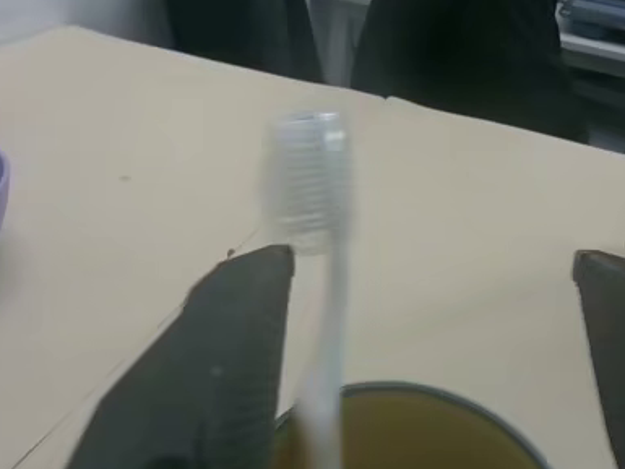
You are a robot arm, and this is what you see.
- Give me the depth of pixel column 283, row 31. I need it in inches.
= 46.2
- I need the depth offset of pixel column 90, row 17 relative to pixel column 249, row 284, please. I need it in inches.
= 31.3
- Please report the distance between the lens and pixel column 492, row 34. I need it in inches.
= 33.5
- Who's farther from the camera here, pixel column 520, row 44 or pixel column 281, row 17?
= pixel column 281, row 17
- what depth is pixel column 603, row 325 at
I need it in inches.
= 3.4
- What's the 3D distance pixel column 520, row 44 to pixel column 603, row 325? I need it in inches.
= 33.4
